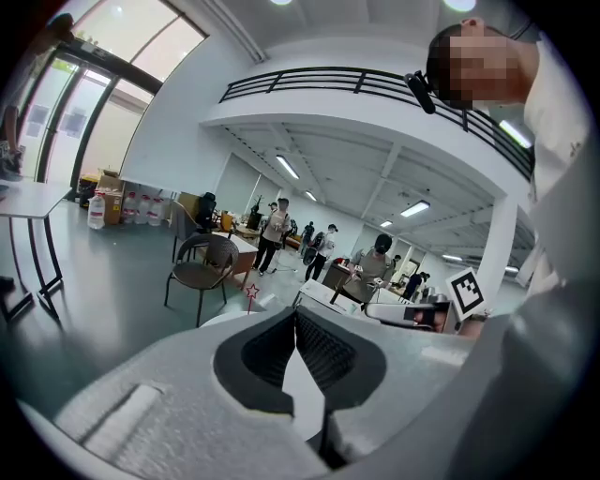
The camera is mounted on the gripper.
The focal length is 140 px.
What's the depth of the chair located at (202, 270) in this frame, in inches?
I'd estimate 44.5 inches.

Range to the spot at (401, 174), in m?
2.153 metres or so.

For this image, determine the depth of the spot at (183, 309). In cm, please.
Maybe 101.0 centimetres.

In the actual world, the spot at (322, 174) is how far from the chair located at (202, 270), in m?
Best guess: 3.954 metres.

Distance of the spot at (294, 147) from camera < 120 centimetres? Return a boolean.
False

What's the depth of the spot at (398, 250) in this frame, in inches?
Approximately 171.1 inches.

